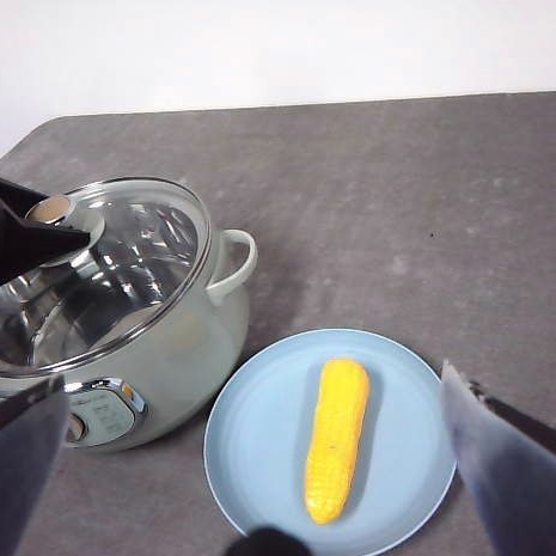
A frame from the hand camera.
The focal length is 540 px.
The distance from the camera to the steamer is 0.42 m.
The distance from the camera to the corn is 0.40 m.
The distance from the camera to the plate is 0.45 m.
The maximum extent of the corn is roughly 0.13 m.
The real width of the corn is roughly 0.04 m.
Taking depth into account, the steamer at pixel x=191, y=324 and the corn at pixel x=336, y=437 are 0.14 m apart.
